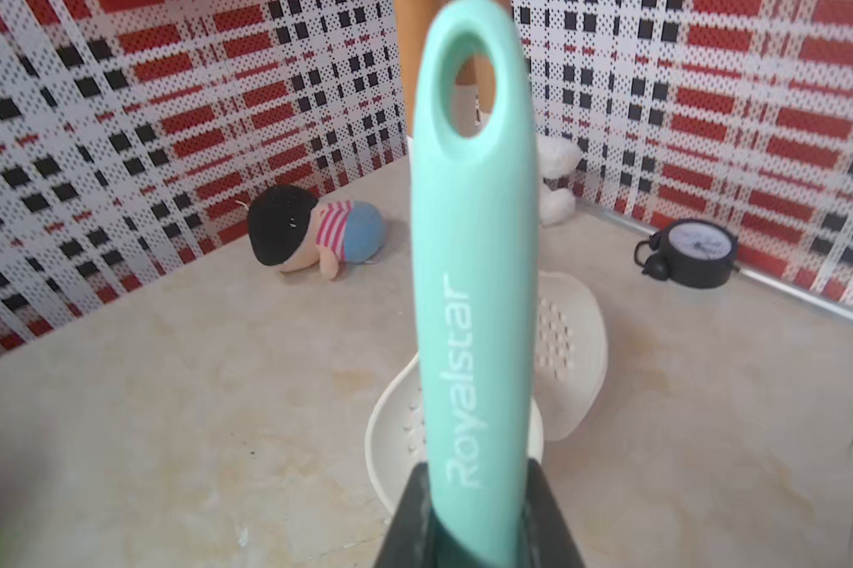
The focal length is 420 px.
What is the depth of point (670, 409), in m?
0.407
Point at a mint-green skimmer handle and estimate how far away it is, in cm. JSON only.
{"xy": [474, 175], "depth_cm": 6.6}
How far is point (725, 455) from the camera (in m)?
0.372
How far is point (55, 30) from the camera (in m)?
0.488
